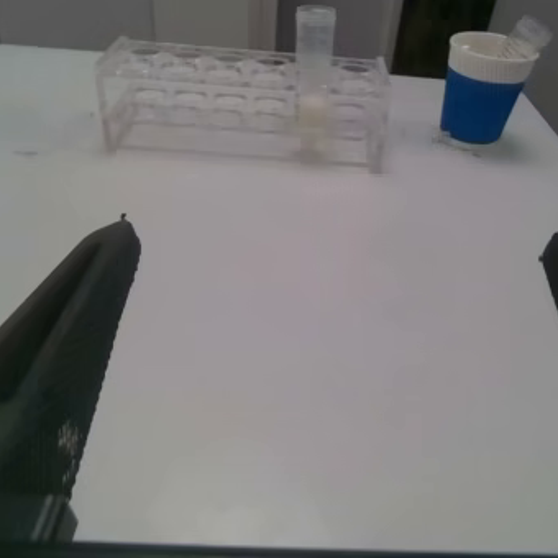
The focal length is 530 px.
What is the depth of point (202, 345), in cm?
29.6
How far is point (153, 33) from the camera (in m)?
1.32
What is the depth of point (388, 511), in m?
0.23
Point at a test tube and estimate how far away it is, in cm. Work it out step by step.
Location: (317, 17)
Edges: (315, 5), (315, 150)
Size in pixels = 150 − 5 = 145 px
Physical size ≈ 11.3 cm
Distance from the camera = focal length × physical size ÷ size in pixels = 530 × 11.3 ÷ 145 = 41.3 cm
